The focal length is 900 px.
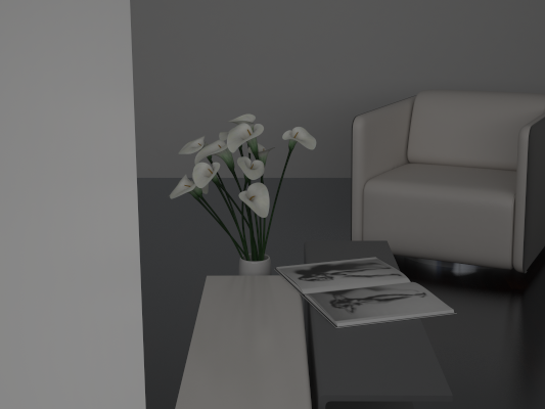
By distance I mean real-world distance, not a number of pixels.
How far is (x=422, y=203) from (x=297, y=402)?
6.46ft

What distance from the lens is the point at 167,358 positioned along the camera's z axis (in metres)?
3.03

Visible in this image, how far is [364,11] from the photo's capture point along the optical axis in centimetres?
561

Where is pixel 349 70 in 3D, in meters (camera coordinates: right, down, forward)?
(0.49, -0.85, 5.70)

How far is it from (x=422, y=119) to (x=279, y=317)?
7.02 ft

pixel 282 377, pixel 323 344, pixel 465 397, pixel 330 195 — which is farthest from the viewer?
pixel 330 195

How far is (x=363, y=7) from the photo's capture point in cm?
560

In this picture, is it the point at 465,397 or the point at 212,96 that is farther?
the point at 212,96

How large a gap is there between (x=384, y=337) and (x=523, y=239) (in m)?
1.51

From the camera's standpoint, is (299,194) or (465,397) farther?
(299,194)

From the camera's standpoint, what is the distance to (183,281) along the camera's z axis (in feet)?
12.5

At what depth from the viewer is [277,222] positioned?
4.77 meters

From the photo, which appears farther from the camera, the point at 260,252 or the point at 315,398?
the point at 260,252

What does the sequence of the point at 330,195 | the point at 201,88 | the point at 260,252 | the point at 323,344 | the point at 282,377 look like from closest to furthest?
the point at 282,377
the point at 323,344
the point at 260,252
the point at 330,195
the point at 201,88

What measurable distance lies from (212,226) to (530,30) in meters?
2.43

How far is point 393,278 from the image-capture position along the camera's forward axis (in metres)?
2.80

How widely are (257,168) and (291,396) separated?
98cm

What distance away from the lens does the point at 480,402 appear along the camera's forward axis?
2711 millimetres

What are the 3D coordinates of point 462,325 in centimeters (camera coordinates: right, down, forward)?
(69, 44, 331)

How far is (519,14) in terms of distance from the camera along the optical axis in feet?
18.3

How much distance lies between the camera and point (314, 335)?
239cm

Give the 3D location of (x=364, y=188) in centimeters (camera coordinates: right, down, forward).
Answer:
(40, -7, 396)

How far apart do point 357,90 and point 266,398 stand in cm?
392
